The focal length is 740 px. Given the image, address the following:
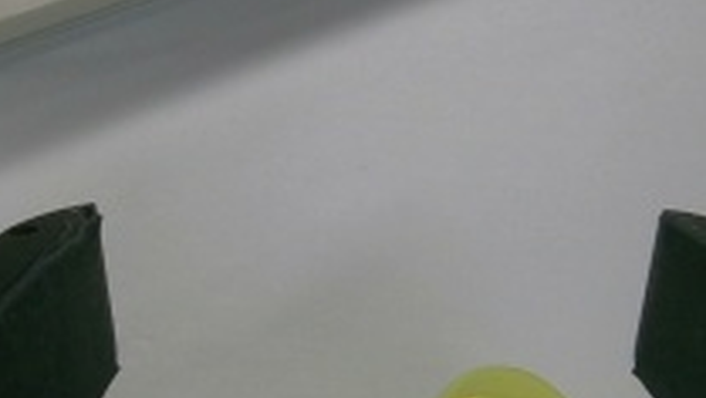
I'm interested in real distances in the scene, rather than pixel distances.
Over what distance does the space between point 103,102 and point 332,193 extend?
0.08 metres

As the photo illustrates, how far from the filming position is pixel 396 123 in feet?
0.85

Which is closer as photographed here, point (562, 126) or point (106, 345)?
point (106, 345)

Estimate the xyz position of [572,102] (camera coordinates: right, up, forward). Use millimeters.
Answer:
(81, 35, 279)

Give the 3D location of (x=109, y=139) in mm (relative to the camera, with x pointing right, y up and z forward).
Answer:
(-78, 19, 236)

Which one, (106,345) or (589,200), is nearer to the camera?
(106,345)

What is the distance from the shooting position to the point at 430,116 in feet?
0.87

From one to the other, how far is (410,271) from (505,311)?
0.102 feet

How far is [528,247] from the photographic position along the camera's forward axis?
0.780 ft

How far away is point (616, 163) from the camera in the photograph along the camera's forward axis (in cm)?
26.5

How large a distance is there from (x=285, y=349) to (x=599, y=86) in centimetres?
16.3

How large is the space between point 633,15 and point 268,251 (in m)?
0.19

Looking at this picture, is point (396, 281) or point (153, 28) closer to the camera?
point (396, 281)

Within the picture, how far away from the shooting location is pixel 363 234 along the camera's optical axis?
231 millimetres

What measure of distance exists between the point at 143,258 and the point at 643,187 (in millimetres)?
171

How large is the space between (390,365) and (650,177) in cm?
12.3

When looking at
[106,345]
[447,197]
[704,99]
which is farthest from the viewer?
[704,99]

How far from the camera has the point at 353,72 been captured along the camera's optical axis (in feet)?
0.89

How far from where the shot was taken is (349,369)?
20.4cm

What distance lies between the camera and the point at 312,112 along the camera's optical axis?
0.839 feet

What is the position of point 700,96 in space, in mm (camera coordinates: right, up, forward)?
(134, 39, 292)

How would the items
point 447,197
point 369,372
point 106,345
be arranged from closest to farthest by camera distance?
1. point 106,345
2. point 369,372
3. point 447,197

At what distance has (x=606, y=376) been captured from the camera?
0.22m
